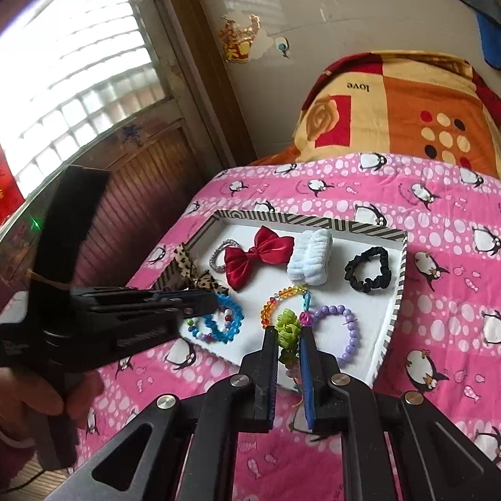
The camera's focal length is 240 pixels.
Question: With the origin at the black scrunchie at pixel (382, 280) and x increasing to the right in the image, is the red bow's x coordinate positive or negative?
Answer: Negative

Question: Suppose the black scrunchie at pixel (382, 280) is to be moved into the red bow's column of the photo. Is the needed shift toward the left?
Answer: Yes

